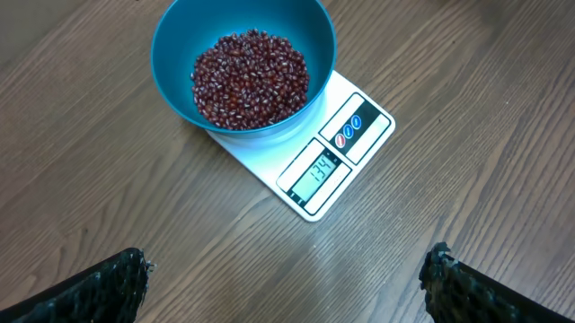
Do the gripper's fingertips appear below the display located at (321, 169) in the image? yes
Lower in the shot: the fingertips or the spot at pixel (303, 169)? the fingertips
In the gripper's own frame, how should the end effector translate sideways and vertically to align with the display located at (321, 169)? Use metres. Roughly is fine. right: 0.04, down: 0.07
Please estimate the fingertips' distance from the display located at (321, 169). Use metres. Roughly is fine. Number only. 0.22
